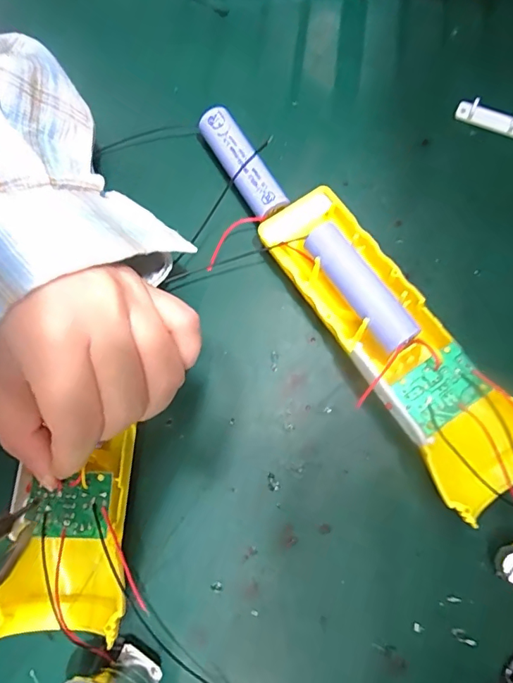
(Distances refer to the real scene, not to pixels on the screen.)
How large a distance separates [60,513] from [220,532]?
70 mm

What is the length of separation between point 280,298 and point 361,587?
138 mm

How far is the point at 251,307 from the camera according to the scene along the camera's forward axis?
248 mm

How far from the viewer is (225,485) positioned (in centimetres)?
22.3

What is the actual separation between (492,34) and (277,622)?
1.094ft

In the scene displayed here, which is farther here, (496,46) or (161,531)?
(496,46)

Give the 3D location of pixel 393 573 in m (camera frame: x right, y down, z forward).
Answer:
(0.060, 0.101, 0.210)

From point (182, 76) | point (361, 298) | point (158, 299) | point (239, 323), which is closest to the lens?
point (158, 299)

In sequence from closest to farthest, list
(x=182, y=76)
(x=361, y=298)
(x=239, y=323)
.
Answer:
(x=361, y=298) < (x=239, y=323) < (x=182, y=76)

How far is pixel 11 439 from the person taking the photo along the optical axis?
187 millimetres

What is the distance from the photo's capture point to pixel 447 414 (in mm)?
200

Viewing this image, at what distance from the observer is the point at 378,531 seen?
0.215 meters

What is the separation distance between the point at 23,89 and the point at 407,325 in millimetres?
193

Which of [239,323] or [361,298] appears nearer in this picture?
[361,298]

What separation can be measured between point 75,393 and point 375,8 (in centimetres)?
27.9

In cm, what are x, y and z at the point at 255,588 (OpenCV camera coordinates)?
(0.0, 10.9, 21.2)

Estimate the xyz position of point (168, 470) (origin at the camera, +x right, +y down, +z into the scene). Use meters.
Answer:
(-0.041, 0.061, 0.225)

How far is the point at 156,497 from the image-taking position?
8.75 inches

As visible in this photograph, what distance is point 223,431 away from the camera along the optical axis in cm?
22.8

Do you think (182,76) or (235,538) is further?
(182,76)

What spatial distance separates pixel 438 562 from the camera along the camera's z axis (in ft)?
0.693

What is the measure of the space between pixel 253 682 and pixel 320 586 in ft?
0.154

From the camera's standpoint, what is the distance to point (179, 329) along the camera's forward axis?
18.9 centimetres
